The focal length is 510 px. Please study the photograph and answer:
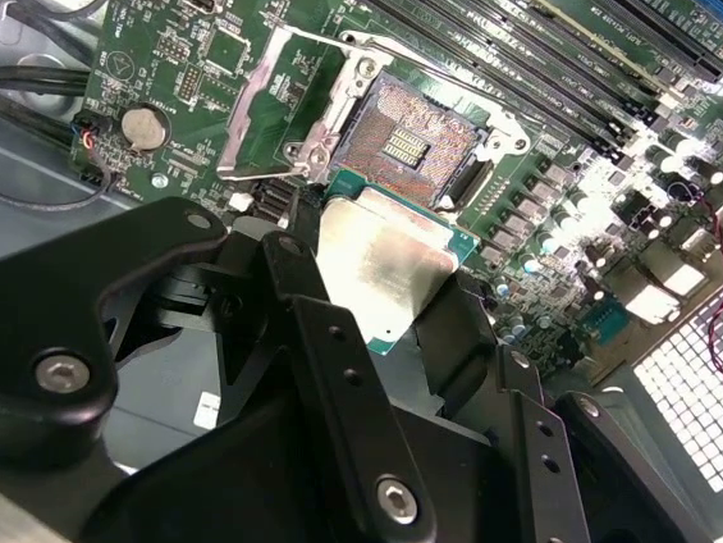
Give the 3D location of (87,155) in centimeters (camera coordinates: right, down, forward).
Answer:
(-13.5, -5.7, 24.4)

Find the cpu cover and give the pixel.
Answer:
(246, 110)

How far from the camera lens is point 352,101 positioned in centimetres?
22.8

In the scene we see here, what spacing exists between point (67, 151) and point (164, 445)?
6.81 inches

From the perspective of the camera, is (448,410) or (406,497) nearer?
(406,497)

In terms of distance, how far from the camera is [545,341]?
0.313 m

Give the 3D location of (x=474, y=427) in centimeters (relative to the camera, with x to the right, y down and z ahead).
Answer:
(2.4, 3.3, 10.9)

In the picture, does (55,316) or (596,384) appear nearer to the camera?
(55,316)

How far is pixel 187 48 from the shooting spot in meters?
0.220

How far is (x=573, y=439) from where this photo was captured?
0.112 metres

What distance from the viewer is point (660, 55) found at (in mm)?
224

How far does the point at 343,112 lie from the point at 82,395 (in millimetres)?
193

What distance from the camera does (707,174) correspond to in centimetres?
25.0

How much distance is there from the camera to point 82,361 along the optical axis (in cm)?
6.4

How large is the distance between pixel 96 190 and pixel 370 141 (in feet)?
0.452

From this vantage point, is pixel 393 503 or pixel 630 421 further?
pixel 630 421

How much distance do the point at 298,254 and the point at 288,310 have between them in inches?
1.01

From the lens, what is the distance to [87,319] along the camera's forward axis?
0.228 feet
